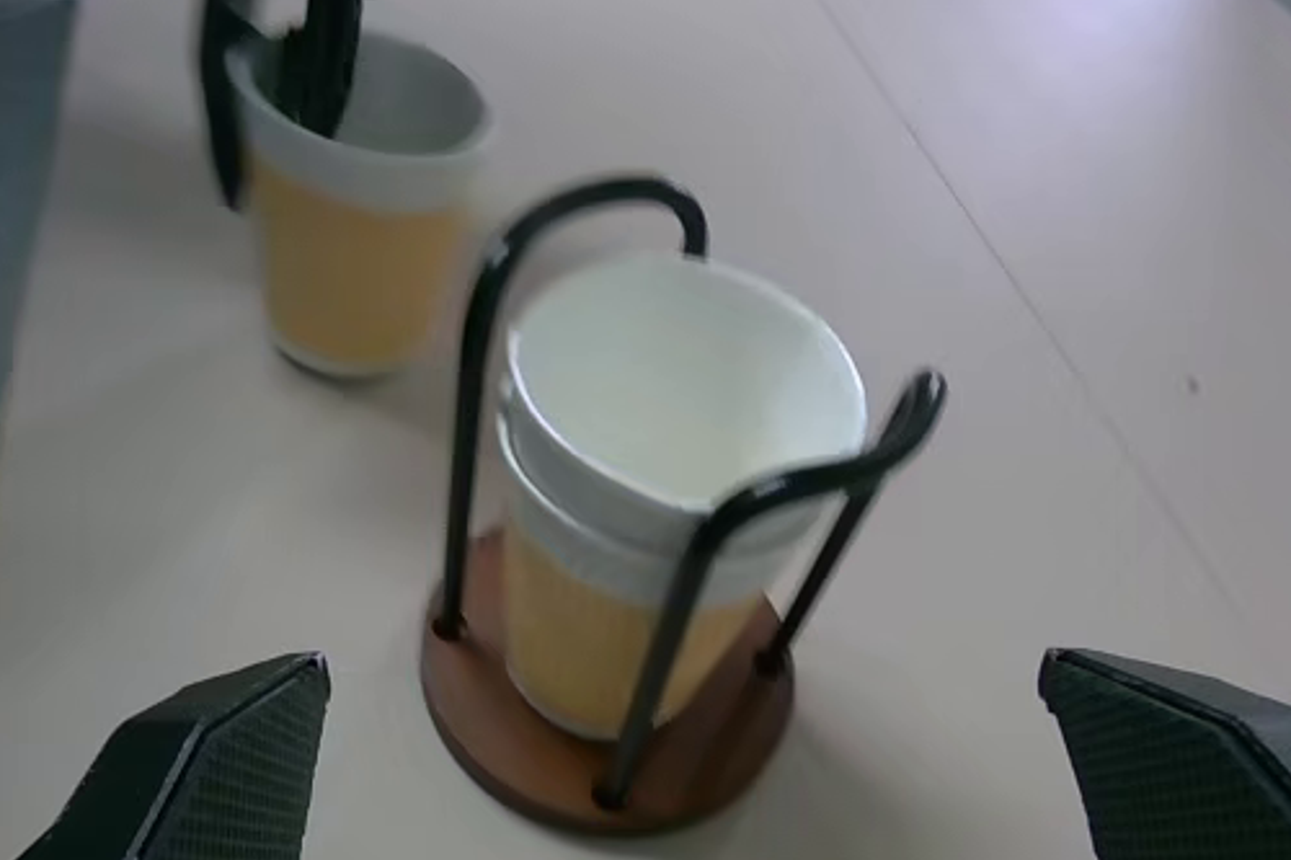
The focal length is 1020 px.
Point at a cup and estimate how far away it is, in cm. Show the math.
Position in the image: (360, 210)
Endpoints: (356, 70), (403, 366)
Span in pixels = sqrt((403 - 356)^2 + (366 - 70)^2) = 300 px
True span ≈ 9.0 cm
Depth = focal length * true span / span in pixels = 1020 * 9.0 / 300 = 30.6 cm
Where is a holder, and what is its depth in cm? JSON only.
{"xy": [662, 778], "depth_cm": 26.5}
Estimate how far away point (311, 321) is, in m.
0.313
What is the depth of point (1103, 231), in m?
0.487
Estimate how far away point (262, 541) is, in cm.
29.7
